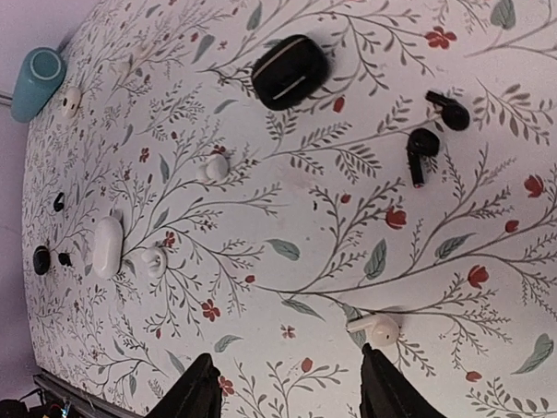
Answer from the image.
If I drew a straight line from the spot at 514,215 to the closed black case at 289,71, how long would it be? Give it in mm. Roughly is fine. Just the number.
156
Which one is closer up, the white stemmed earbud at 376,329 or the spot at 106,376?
white stemmed earbud at 376,329
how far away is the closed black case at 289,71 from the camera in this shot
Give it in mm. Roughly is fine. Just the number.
185
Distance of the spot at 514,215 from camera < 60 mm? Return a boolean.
false
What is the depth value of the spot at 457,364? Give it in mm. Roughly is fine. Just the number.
138
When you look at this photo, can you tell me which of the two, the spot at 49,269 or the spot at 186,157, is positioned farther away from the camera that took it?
spot at 49,269
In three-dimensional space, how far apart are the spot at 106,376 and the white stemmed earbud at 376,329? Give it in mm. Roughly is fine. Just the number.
352
